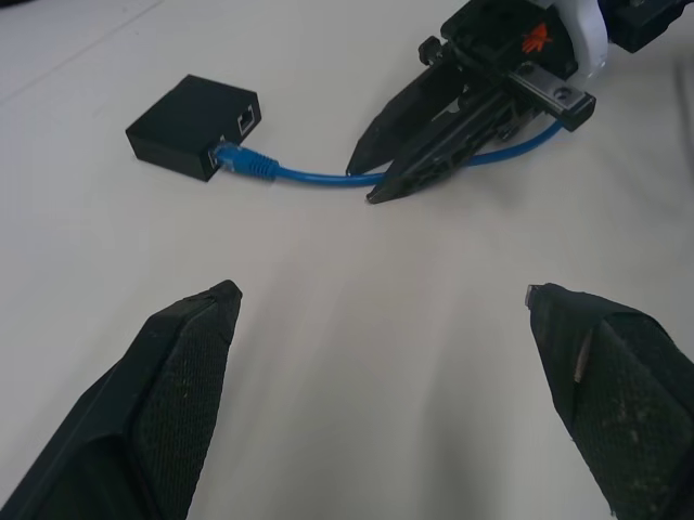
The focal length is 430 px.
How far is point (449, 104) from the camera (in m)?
0.216
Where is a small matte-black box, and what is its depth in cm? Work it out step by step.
Pixel: (206, 113)
Opposite edges: (158, 165), (227, 86)
Apparent size = √((227 − 158)² + (165 − 86)²) = 105 px
Physical size ≈ 5.9 cm
Depth = focal length × physical size ÷ apparent size = 430 × 5.9 ÷ 105 = 24.2 cm
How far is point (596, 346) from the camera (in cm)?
7.2
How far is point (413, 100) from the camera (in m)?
0.213
